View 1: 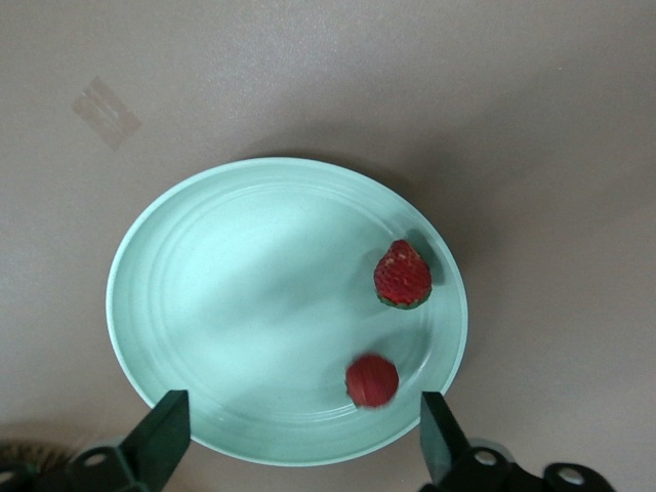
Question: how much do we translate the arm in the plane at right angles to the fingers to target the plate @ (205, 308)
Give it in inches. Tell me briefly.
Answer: Move 2.5in left and 0.9in up to align with the plate @ (205, 308).

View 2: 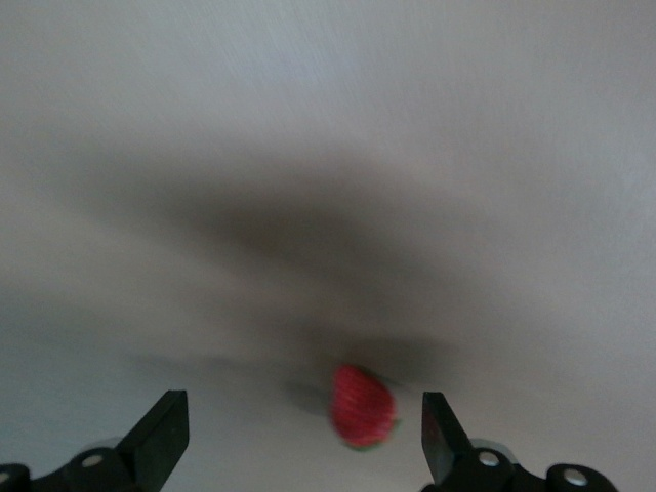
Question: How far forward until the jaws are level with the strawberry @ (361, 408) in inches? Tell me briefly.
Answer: 0.7in more.

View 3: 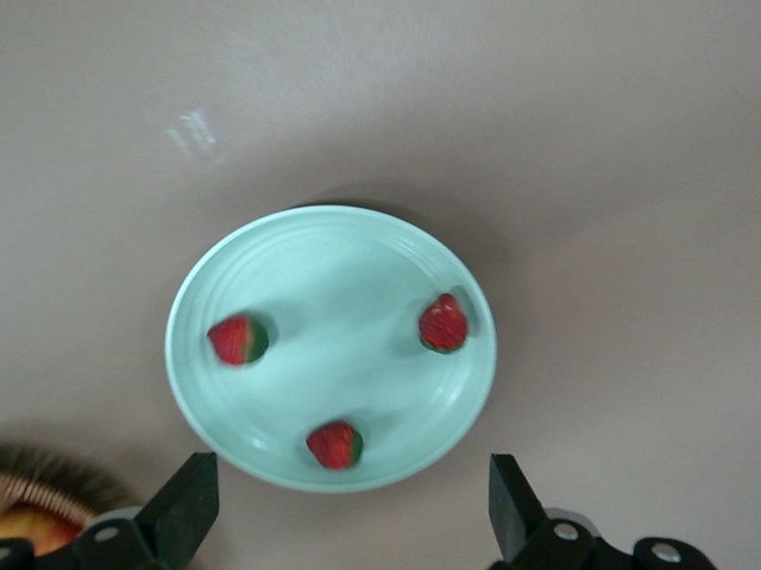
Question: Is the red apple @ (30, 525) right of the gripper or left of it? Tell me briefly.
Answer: I'd say left.

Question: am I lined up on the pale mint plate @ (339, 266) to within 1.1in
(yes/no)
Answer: No

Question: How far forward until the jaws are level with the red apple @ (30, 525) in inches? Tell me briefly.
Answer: 4.9in or so.

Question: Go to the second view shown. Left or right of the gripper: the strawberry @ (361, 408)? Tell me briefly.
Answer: From what I can see, right.

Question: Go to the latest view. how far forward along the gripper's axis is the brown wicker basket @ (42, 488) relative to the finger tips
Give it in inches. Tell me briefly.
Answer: Estimated 4.8in.

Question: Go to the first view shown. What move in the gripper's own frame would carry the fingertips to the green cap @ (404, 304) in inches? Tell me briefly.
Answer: Move the gripper 1.9in right, 1.2in up and 1.8in forward.

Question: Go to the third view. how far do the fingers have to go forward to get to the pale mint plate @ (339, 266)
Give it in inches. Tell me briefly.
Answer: Roughly 4.8in ahead of the tips.

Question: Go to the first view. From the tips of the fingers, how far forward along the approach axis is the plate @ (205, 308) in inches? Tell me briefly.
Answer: 2.9in along the approach axis.

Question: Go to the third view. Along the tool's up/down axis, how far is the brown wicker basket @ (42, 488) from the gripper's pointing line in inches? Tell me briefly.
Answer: Just 3.0in down.

